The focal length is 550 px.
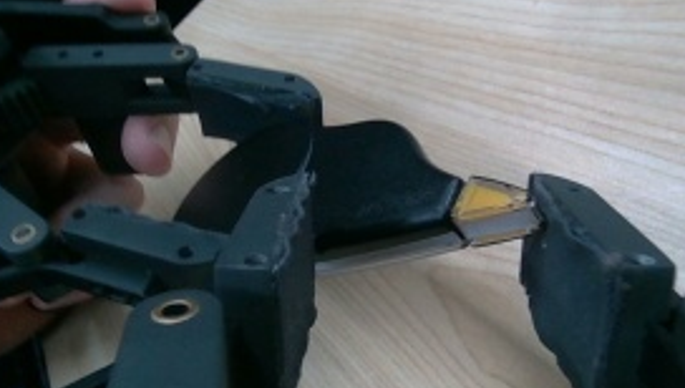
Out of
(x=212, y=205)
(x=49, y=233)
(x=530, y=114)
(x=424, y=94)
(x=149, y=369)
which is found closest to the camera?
(x=149, y=369)

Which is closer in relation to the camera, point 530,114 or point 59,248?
point 59,248

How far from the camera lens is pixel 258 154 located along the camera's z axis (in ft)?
0.474

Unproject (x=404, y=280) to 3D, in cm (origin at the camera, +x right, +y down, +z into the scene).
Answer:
(1.7, 2.4, 15.3)

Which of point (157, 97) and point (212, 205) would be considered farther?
point (157, 97)

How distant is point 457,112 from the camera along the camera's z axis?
0.179 m

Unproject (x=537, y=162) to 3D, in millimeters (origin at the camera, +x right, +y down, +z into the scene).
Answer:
(54, -9, 149)

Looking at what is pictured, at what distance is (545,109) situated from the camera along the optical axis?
0.518ft

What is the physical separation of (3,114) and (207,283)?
0.293 feet

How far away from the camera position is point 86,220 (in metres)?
0.120

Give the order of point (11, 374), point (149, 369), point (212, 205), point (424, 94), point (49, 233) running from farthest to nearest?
point (11, 374) > point (424, 94) > point (212, 205) > point (49, 233) > point (149, 369)

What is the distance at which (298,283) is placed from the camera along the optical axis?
0.077 meters

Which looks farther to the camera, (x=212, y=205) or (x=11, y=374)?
(x=11, y=374)

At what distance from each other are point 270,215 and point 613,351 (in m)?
0.050

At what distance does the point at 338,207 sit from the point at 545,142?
0.240 feet

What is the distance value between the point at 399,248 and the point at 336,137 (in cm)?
3.8

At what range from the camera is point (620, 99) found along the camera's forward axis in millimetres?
144

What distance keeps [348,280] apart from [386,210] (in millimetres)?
67

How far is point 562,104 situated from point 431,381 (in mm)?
86

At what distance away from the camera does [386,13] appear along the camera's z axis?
0.794ft

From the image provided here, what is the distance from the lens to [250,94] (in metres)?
0.153

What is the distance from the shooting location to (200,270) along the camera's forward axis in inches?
4.43

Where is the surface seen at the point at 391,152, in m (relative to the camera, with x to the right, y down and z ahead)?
(0.010, -0.009, 0.115)
